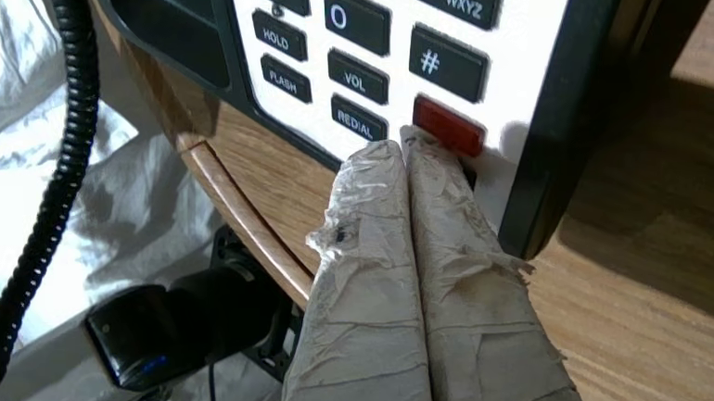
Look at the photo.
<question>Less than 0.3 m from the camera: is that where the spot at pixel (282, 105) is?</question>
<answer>yep</answer>
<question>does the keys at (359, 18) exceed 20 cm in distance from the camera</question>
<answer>nope</answer>
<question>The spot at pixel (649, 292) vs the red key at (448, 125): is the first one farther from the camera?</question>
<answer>yep</answer>
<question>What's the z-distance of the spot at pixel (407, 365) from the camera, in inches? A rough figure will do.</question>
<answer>approximately 3 in</answer>
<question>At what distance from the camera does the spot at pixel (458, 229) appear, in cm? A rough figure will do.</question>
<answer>approximately 10 cm</answer>
